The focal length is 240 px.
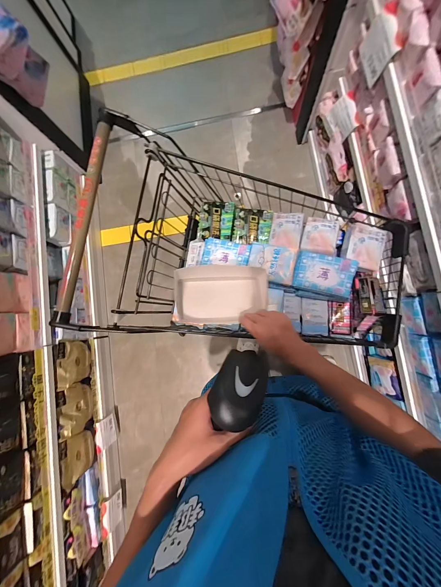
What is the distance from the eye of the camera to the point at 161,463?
11.13 inches

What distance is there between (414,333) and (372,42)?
933 mm

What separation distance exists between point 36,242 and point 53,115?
83.0 centimetres

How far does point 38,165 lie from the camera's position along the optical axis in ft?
3.72

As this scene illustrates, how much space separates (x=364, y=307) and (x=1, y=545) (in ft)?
4.47

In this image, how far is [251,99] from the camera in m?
1.52

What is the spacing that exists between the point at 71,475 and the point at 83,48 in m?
2.85

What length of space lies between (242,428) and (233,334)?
280mm

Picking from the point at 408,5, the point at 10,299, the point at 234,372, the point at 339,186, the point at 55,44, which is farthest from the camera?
the point at 55,44

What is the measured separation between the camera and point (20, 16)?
116.8 centimetres

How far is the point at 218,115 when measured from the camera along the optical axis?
1.55 meters

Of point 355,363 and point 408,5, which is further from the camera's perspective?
point 355,363

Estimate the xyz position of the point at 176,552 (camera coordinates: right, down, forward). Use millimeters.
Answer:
(-36, 210, 194)

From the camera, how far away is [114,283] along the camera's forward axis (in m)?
1.54

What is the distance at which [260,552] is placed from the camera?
7.14 inches

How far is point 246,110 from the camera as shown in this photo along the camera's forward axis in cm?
153.3

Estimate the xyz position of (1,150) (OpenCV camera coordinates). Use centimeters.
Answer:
(-88.7, -57.9, 97.2)

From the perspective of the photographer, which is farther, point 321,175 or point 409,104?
point 321,175

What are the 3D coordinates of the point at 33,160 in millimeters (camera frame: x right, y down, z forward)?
(-870, -621, 1115)

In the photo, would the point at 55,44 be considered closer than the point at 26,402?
No

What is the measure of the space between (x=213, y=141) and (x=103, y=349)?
143.3cm

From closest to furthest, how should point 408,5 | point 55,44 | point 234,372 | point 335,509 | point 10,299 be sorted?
point 335,509, point 234,372, point 408,5, point 10,299, point 55,44

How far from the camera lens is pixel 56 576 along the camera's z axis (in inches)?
37.25
